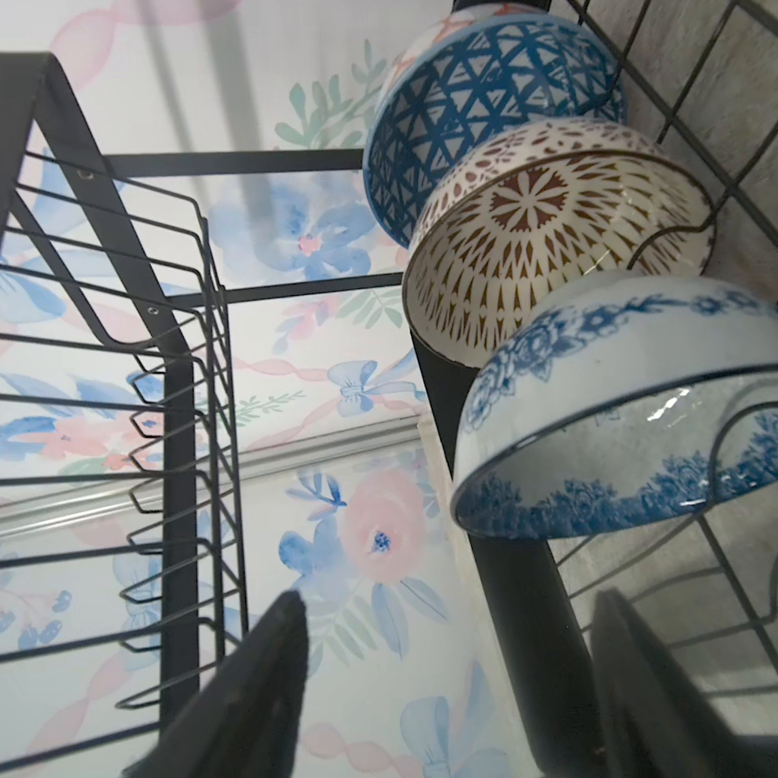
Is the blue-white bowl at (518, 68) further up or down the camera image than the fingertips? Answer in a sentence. The blue-white bowl at (518, 68) is further up in the camera image.
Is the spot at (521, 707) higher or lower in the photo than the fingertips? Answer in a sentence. The spot at (521, 707) is lower in the photo.
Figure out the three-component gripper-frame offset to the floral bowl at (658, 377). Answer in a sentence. In gripper coordinates, the offset from the fingertips to the floral bowl at (658, 377) is 0.044 metres right, 0.034 metres up and 0.025 metres forward.
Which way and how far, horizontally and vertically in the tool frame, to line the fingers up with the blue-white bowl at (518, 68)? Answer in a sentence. The alignment correction needed for the blue-white bowl at (518, 68) in the tool frame is 0.036 metres right and 0.086 metres up.
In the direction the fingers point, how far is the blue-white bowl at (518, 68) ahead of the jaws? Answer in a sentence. To be level with the blue-white bowl at (518, 68), the gripper must still advance 0.201 metres.
